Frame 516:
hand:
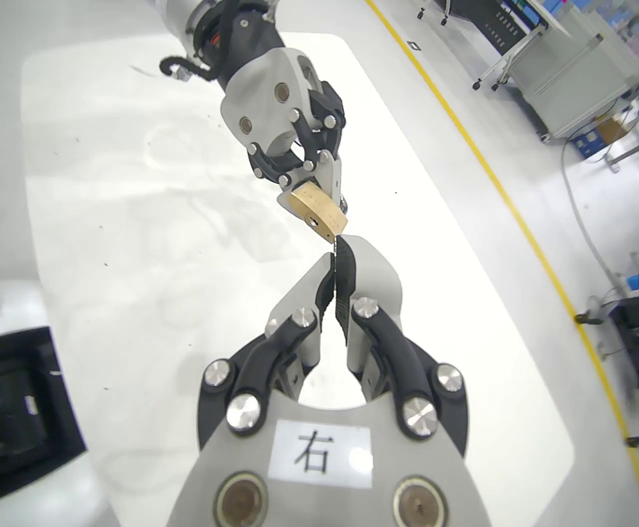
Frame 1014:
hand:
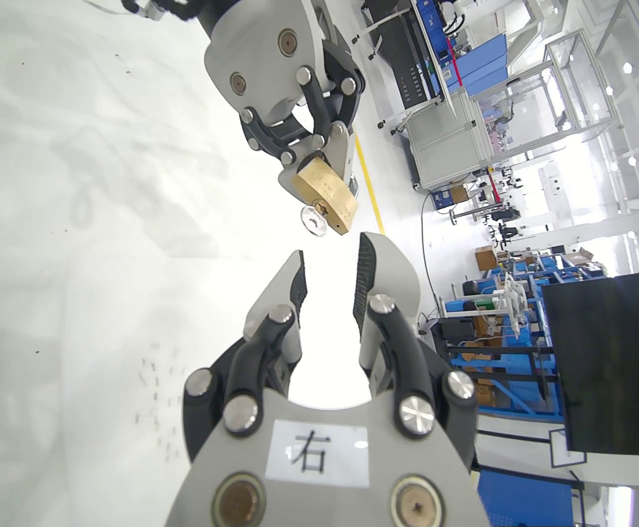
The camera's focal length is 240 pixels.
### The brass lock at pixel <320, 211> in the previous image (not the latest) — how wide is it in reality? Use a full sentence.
The brass lock at pixel <320, 211> in the previous image (not the latest) is approximately 26 millimeters in width.

